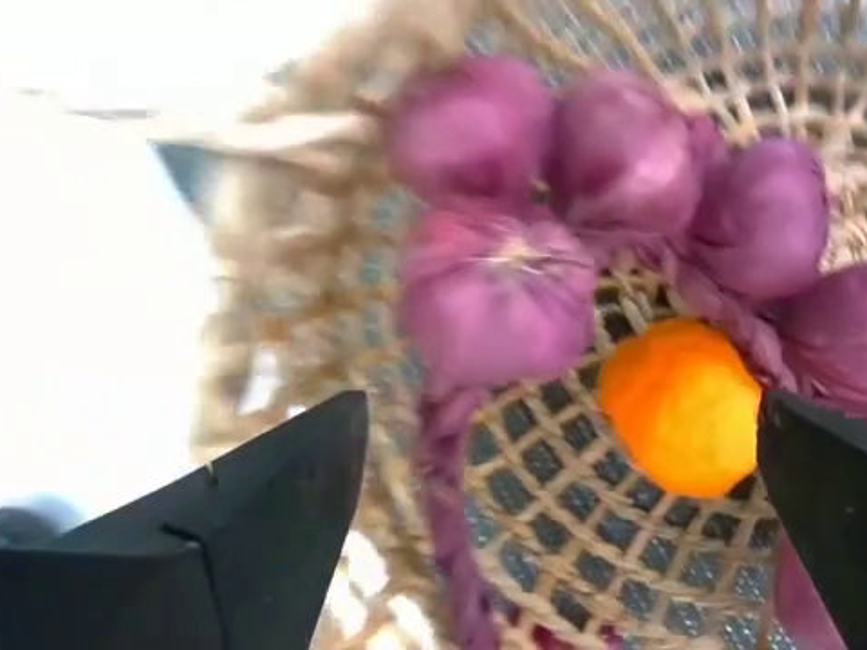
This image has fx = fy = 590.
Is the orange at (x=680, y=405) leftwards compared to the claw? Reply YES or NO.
NO
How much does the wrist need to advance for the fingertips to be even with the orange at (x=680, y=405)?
74mm
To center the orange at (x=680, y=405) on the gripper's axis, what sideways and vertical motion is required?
right by 41mm, down by 36mm
